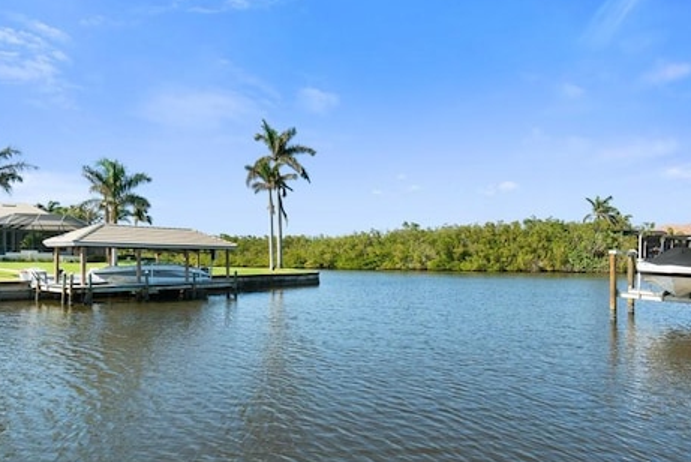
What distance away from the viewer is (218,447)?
6.60 meters

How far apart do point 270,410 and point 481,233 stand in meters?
60.9

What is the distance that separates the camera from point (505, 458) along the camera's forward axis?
236 inches

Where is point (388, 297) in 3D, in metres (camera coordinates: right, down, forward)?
(2.40, 3.64, 27.71)

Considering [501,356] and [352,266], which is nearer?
[501,356]

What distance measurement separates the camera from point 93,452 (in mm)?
6489

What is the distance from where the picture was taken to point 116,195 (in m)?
35.7

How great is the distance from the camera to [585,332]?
50.4 feet

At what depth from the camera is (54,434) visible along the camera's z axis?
23.5 feet

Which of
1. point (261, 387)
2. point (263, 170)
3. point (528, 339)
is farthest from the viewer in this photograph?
point (263, 170)

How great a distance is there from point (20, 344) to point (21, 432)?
7.57 metres

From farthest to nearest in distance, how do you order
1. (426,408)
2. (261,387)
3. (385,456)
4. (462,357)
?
(462,357) > (261,387) > (426,408) > (385,456)

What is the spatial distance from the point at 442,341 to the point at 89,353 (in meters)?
8.86

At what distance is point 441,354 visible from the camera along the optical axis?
40.0 feet

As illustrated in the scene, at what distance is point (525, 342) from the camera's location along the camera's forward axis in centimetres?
1358

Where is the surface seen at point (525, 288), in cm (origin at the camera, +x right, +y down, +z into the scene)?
(1223, 393, 3398)

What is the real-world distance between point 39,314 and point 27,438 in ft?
47.5

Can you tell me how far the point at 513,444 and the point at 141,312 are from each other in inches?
698

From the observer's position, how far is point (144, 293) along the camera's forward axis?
82.7ft

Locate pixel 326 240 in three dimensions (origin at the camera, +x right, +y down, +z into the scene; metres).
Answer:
(-2.54, 1.47, 72.39)

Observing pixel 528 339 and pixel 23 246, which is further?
pixel 23 246

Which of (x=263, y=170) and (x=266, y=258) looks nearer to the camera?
(x=263, y=170)

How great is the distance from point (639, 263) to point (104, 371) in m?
16.4
